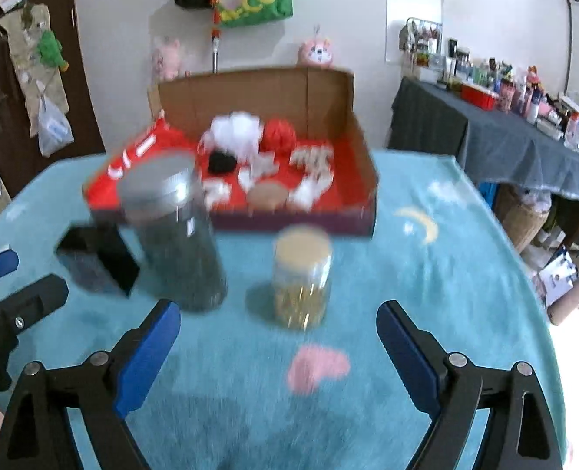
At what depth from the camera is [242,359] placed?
7.46 inches

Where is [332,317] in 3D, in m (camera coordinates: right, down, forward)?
(0.037, 0.069, 0.217)

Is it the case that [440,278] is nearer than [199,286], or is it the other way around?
[199,286]

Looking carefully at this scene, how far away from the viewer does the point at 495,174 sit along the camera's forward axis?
665 millimetres

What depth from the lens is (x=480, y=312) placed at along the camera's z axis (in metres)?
0.204

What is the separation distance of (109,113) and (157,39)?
0.618 metres

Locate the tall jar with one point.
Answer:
(177, 239)

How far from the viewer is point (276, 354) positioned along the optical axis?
0.193 meters

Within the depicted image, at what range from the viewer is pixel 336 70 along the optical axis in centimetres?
38.0

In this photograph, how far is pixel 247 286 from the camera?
0.243m

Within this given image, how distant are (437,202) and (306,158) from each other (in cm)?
19.8

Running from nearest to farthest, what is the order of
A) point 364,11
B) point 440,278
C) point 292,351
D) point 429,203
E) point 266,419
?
point 266,419 < point 292,351 < point 440,278 < point 429,203 < point 364,11

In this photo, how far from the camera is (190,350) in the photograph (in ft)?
0.633

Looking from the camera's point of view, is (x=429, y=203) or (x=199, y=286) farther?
(x=429, y=203)

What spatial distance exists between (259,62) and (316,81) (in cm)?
94.5

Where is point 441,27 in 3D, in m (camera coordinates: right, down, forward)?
(0.765, -1.004, 0.847)

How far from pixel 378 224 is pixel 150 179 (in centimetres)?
25.0

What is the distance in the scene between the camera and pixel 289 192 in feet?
1.144
